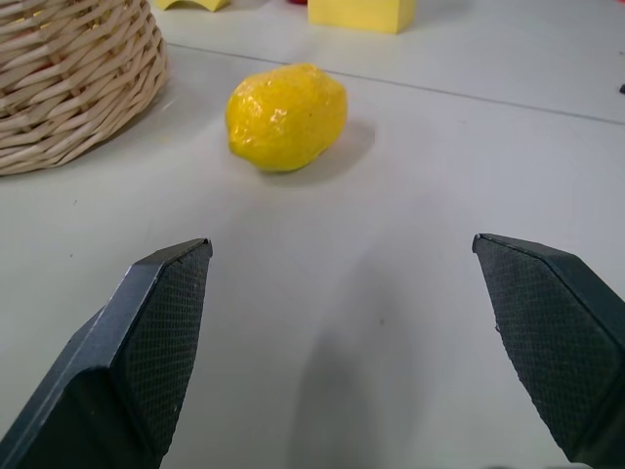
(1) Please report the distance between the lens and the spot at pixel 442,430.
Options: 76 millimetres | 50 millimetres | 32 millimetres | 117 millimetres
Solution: 117 millimetres
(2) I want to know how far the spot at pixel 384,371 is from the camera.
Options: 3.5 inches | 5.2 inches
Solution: 5.2 inches
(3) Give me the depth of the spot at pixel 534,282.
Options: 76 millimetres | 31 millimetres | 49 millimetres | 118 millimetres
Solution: 76 millimetres
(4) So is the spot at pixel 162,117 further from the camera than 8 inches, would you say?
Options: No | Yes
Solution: Yes
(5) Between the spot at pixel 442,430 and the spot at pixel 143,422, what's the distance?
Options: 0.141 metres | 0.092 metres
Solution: 0.092 metres
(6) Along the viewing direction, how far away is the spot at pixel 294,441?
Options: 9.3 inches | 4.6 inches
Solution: 4.6 inches
